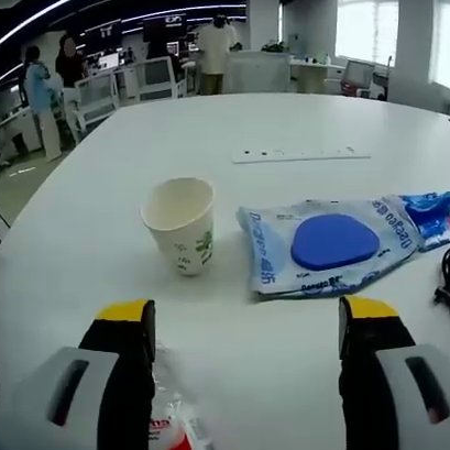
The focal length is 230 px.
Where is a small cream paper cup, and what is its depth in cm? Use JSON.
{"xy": [177, 211], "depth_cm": 22.7}
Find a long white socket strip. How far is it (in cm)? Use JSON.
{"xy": [243, 156], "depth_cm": 43.0}
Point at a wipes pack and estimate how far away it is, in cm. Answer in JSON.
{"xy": [317, 248], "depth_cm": 23.7}
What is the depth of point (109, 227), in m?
0.280
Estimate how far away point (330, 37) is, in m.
3.660
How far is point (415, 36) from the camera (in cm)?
172.5
